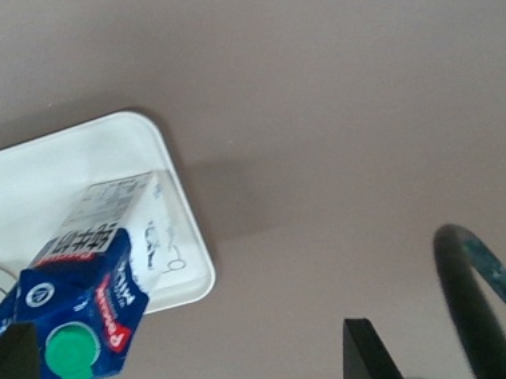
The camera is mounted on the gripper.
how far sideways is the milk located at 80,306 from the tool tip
left by 8.1 cm
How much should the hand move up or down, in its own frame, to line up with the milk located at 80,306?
down by 6.7 cm
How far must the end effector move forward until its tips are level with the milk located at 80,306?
roughly 16.3 cm
